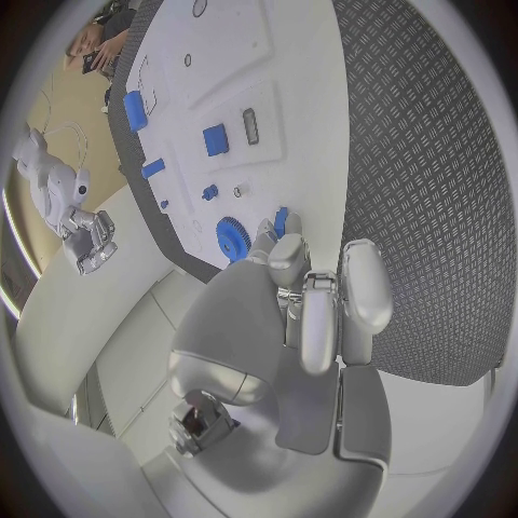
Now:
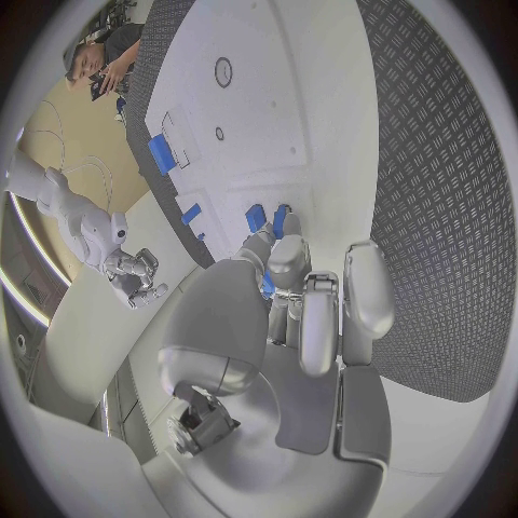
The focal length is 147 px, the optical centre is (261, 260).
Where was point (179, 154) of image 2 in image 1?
[149, 99]
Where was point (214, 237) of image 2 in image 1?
[177, 203]
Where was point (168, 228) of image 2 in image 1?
[143, 225]
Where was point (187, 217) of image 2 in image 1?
[148, 170]
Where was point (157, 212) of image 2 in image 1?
[132, 207]
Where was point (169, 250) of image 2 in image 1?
[143, 250]
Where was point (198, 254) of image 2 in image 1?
[165, 239]
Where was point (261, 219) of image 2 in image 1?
[221, 136]
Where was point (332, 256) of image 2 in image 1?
[309, 171]
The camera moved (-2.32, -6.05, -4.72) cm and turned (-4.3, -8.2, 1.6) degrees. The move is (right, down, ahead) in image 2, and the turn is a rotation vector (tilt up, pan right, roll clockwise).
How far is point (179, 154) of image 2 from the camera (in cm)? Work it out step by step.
Match in image 1: (149, 99)
Lens distortion: too large to triangulate
Estimated depth ≈ 17.5 cm
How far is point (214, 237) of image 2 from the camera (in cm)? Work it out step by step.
Match in image 1: (177, 203)
Lens distortion: too large to triangulate
Estimated depth ≈ 28.0 cm
